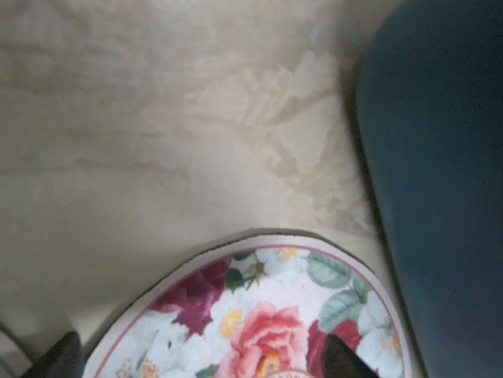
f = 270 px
the rose-printed coaster located at <203, 371> from gripper fingertips: 0.017 meters
